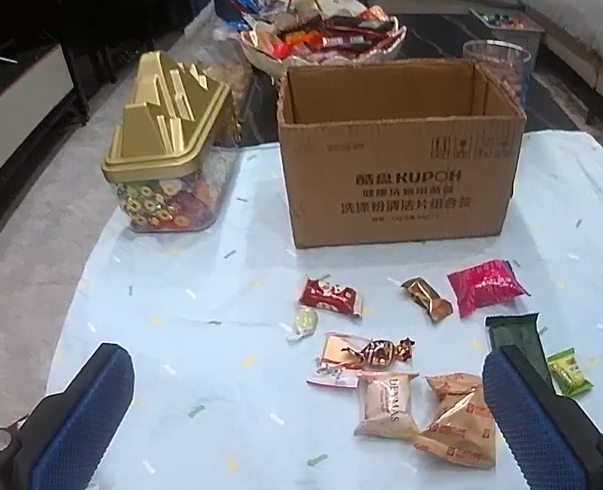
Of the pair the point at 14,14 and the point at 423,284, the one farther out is the point at 14,14.
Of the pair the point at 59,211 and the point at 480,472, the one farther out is the point at 59,211.
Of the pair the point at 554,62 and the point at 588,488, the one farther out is the point at 554,62.
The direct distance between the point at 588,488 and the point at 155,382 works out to 383 mm.
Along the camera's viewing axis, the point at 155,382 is 384 mm out.
